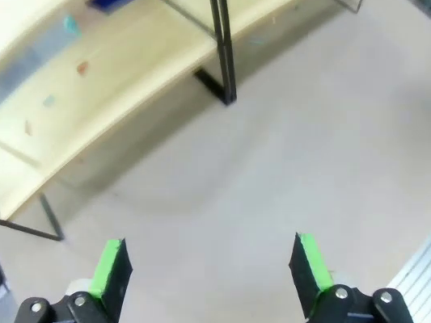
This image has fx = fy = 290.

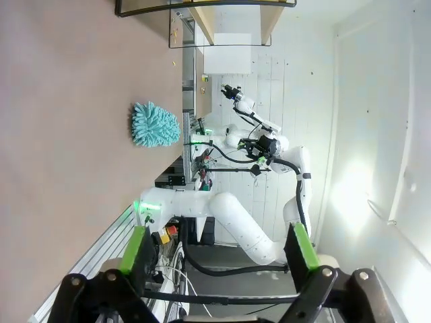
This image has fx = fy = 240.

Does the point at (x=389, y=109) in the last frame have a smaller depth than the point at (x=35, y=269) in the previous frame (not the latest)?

no

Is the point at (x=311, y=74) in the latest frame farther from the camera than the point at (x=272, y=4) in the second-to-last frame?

yes

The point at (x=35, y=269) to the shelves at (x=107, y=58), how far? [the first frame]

42 centimetres

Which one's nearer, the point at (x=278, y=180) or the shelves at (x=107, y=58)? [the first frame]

the shelves at (x=107, y=58)

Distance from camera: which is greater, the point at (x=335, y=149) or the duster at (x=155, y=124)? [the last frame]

the point at (x=335, y=149)

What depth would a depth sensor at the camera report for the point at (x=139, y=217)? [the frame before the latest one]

49 centimetres

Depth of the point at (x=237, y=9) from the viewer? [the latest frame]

280 centimetres

